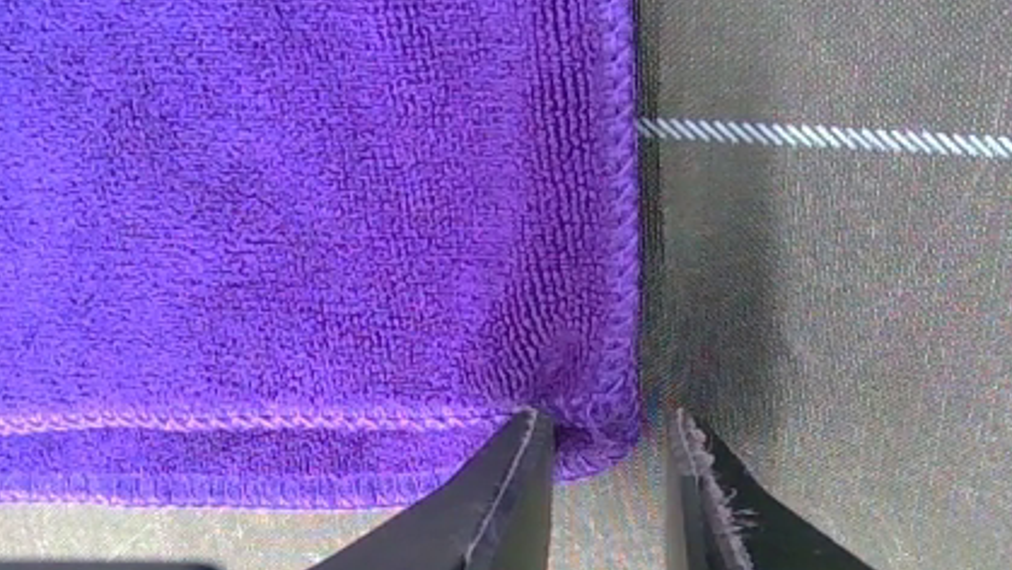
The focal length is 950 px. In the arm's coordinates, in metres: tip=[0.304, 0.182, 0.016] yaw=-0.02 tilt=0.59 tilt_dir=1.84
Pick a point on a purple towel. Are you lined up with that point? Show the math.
Purple towel: pixel (240, 51)
Spot straight below the gripper: (604, 444)
Gap right in the picture ≈ -0.053 m
Gap up in the picture ≈ 0.059 m
Picture right, in the arm's axes = (cos(yaw), sin(yaw)) = (cos(-0.02), sin(-0.02)) = (1.000, -0.020)
Picture up, in the arm's axes = (-sin(yaw), cos(yaw)) = (0.020, 1.000)
Move = gap right × picture right + gap up × picture up = -0.053 × (1.000, -0.020) + 0.059 × (0.020, 1.000) = (-0.052, 0.060) m
Target = tip + move = (0.304, 0.182) + (-0.052, 0.060) = (0.252, 0.242) m
Length of the move = √((-0.052)² + 0.060²) = 0.079 m
Lined up (within 0.02 m)? 0.079 ≥ 0.02, so no
